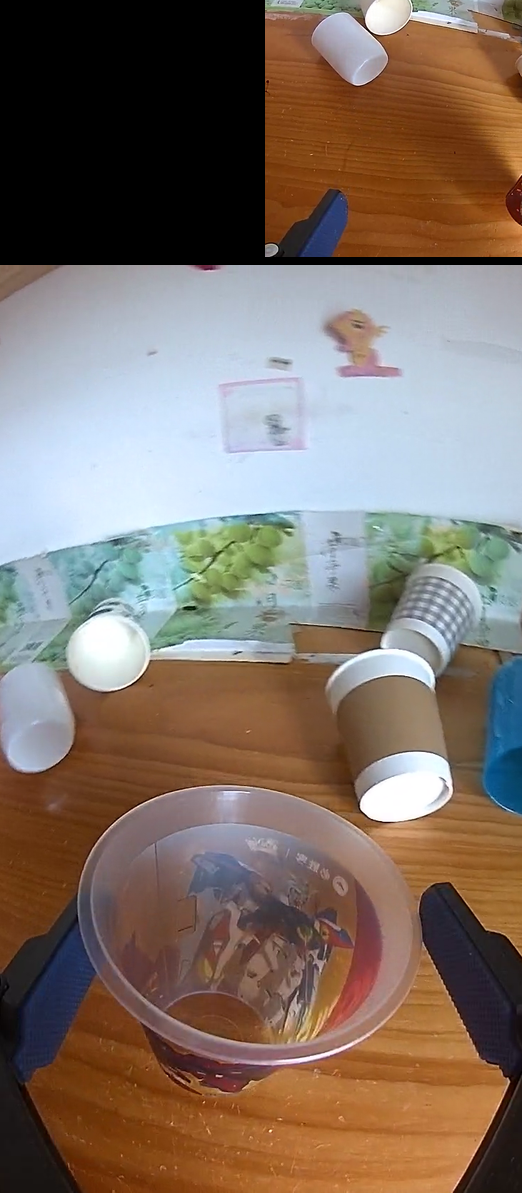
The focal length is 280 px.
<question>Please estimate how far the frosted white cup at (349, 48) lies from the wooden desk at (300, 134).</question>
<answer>11.5cm</answer>
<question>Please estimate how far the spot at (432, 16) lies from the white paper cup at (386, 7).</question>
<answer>10.6cm</answer>
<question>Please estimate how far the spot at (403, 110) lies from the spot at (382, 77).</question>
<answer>5.7cm</answer>
